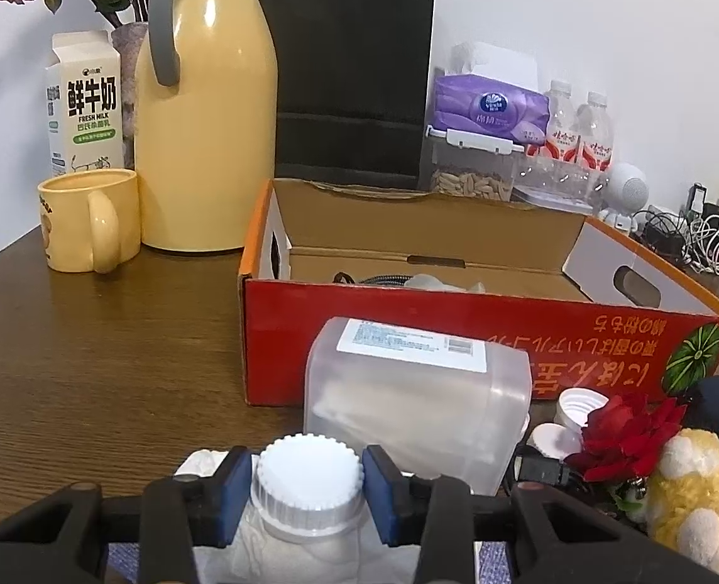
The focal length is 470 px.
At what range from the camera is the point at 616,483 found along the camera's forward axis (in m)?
0.168

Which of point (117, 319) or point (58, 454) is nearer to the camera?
point (58, 454)

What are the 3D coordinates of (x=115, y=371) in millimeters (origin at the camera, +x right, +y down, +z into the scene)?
(-140, 44, 242)

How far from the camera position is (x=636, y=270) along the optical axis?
36.9 cm

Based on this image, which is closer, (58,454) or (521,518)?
(521,518)

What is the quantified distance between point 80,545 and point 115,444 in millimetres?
147

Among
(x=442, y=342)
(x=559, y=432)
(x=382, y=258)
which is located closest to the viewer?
(x=442, y=342)

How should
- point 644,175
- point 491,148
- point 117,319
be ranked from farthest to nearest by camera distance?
point 644,175 → point 491,148 → point 117,319

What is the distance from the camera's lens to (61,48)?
1.273 ft

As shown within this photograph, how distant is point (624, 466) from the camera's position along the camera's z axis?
0.164 meters

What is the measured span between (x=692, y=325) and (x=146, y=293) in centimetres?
38.7

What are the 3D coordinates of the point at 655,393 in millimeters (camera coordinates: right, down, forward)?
(200, 61, 265)

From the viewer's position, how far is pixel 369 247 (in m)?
0.439

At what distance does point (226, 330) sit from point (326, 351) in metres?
0.146

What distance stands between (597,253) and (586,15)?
437 mm

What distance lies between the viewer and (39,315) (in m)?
0.287

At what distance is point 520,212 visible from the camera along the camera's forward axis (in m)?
0.441

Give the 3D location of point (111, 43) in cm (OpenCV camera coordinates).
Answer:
(-27.5, -30.0, 43.5)

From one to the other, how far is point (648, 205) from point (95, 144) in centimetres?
84.4

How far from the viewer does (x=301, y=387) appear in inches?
8.93

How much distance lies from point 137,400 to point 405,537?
0.592ft

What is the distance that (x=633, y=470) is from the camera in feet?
0.526

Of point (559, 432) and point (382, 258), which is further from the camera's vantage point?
point (382, 258)
